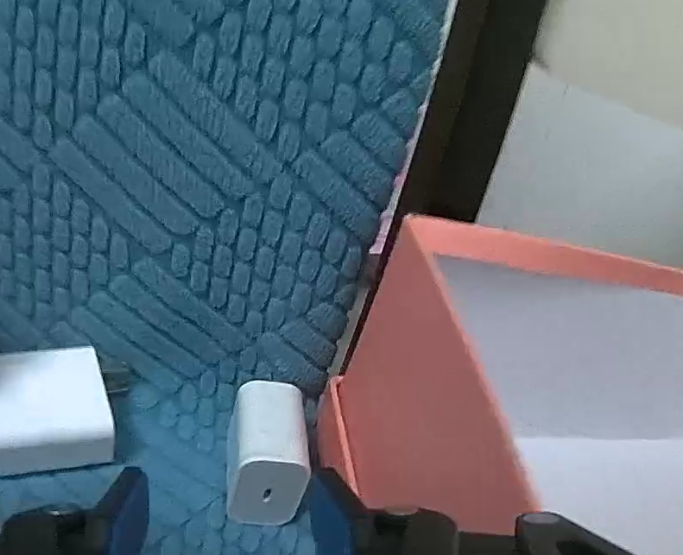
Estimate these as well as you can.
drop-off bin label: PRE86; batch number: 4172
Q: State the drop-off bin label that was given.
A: The drop-off bin label is PRE86.
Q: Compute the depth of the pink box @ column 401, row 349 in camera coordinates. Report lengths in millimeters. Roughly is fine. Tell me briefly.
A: Somewhere near 229 millimetres.
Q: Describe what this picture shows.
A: Dark gripper fingers are over a textured blue surface, with white charger-like blocks on it and an open salmon-pink box with a pale interior on the right.
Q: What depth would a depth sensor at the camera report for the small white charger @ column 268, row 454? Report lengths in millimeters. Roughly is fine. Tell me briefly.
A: Around 225 millimetres.
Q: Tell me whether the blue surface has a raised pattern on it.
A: Yes, it does.
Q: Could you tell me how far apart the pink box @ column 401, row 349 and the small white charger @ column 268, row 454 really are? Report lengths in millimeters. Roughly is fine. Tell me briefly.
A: Straight line: 61 millimetres.
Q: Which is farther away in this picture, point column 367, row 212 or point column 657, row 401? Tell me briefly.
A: Point column 657, row 401, it's more distant.
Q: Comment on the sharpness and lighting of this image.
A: The image is a little soft and grainy, but the lighting is bright enough to see things clearly.
